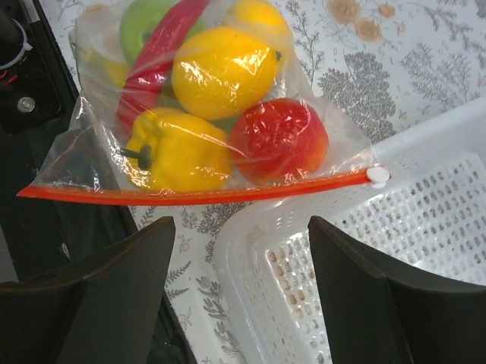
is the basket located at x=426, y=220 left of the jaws no
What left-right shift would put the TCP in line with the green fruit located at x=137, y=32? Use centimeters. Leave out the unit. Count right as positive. -8.4
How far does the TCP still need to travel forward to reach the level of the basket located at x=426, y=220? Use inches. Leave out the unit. 4.0
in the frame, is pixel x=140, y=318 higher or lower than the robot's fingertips lower
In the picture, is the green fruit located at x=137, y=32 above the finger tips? yes
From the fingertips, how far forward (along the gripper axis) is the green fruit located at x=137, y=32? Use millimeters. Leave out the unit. 165
